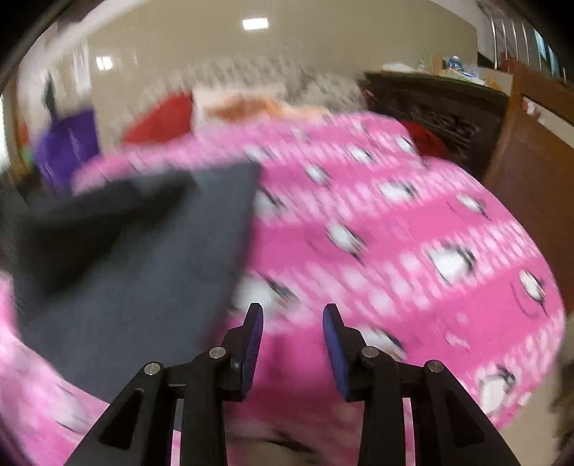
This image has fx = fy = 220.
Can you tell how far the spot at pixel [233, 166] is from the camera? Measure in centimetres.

approx. 28.2 centimetres

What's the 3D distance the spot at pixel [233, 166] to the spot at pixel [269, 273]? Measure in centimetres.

approx. 16.8 centimetres

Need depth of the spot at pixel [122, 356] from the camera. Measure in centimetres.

approx. 12.0 centimetres

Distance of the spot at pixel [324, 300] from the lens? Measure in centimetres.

approx. 18.0 centimetres

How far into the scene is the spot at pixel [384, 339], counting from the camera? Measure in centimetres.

approx. 14.6 centimetres

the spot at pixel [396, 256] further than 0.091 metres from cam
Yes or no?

yes

